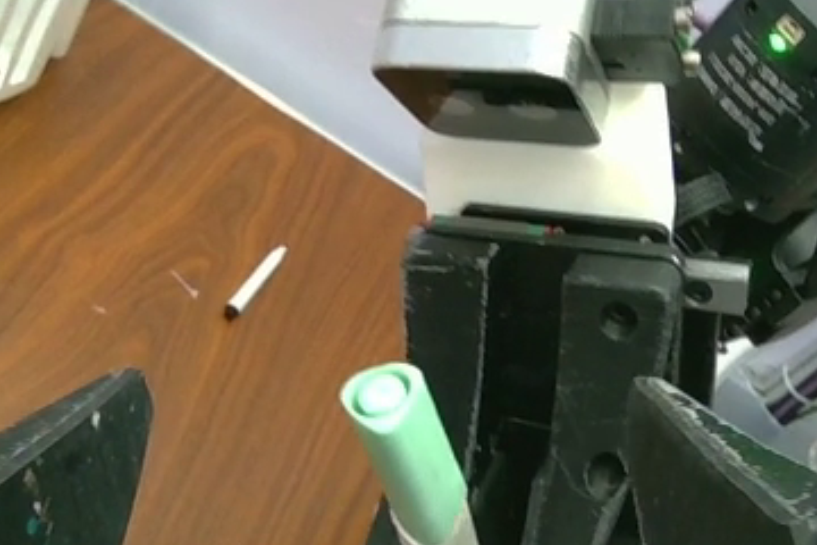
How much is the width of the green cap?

1.1 centimeters

